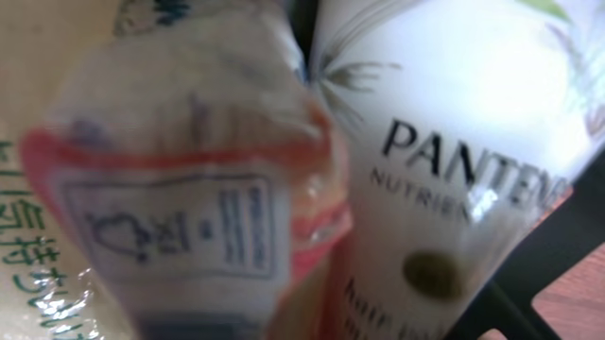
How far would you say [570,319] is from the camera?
0.862 feet

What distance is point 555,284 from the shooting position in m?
0.22

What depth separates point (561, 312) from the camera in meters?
0.25
